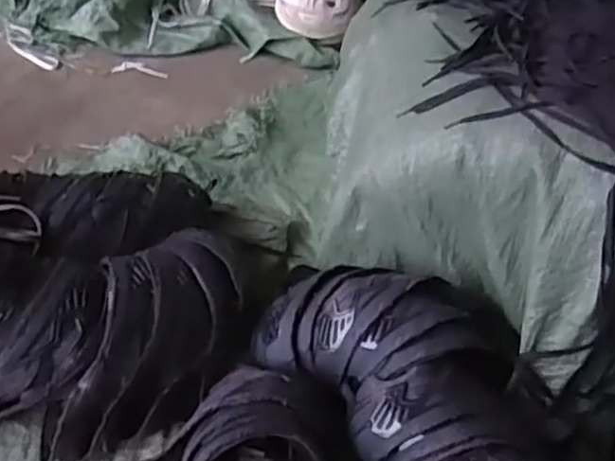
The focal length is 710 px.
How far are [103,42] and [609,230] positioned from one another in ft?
3.069

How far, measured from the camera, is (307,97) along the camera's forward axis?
1.243 metres

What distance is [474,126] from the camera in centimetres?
80.9

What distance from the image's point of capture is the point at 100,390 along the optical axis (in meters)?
0.752

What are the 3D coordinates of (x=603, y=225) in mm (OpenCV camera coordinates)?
(318, -5, 756)

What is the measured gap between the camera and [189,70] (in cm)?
129.6

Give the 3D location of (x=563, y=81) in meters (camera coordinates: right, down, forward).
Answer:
(0.292, -0.170, 0.799)

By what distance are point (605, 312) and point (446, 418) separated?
22.5cm

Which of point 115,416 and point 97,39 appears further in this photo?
point 97,39

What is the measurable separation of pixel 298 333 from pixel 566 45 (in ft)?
1.502

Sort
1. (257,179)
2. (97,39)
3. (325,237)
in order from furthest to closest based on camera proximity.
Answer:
1. (97,39)
2. (257,179)
3. (325,237)

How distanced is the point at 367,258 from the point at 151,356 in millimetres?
311

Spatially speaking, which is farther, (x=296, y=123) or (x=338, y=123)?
(x=296, y=123)

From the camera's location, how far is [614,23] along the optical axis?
84.1cm

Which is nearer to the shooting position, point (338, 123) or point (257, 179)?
point (338, 123)

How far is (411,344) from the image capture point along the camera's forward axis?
778 millimetres

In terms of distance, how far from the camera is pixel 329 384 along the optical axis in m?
0.805

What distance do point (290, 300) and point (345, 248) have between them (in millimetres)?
138

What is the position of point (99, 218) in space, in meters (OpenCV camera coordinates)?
(-0.248, -0.015, 0.862)

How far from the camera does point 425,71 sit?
871mm

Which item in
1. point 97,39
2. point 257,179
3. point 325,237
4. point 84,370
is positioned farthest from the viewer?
point 97,39

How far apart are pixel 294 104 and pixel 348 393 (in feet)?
1.954

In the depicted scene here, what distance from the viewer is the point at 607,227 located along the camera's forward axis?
0.754m
